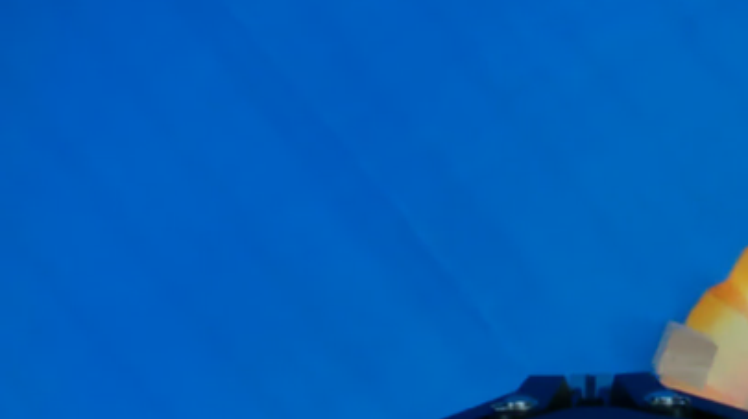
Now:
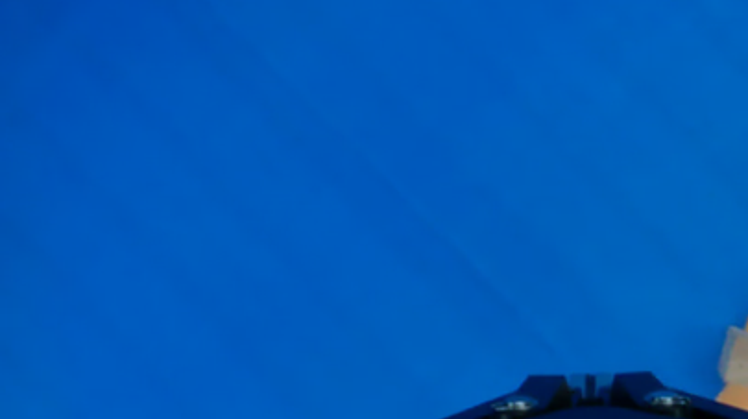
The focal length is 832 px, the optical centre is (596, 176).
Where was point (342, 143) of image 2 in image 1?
[302, 98]
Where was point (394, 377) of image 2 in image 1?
[329, 338]
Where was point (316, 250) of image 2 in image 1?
[265, 203]
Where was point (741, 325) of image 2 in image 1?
[681, 320]
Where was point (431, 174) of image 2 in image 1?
[387, 138]
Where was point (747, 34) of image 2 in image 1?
[714, 30]
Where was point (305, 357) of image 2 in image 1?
[243, 309]
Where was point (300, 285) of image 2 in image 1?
[245, 236]
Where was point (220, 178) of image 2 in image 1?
[177, 121]
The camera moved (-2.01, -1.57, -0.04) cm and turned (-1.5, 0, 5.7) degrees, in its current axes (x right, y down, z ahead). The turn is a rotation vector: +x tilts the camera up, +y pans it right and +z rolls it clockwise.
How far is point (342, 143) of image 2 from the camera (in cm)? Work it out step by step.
Match in image 1: (302, 98)
Lens distortion: small
Without the rotation = (302, 98) rotated by (1.5, 0, -5.7) degrees = (294, 106)
Parallax in x = 294 - 342 = -48 px
Pixels from centre = 294 - 596 = -302 px
Depth = (focal length * move right - pixels from centre * move ahead) / parallax = (832 * (-2.01) - (-302) * (-0.04)) / (-48) = (-1672.32 - 12.08) / (-48) = -1684.4 / (-48) = 35.1 cm
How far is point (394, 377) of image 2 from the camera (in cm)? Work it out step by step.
Match in image 1: (329, 338)
Lens distortion: small
Without the rotation = (329, 338) rotated by (1.5, 0, -5.7) degrees = (347, 341)
Parallax in x = 347 - 394 = -47 px
Pixels from centre = 347 - 596 = -249 px
Depth = (focal length * move right - pixels from centre * move ahead) / parallax = (832 * (-2.01) - (-249) * (-0.04)) / (-47) = (-1672.32 - 9.96) / (-47) = -1682.28 / (-47) = 35.8 cm
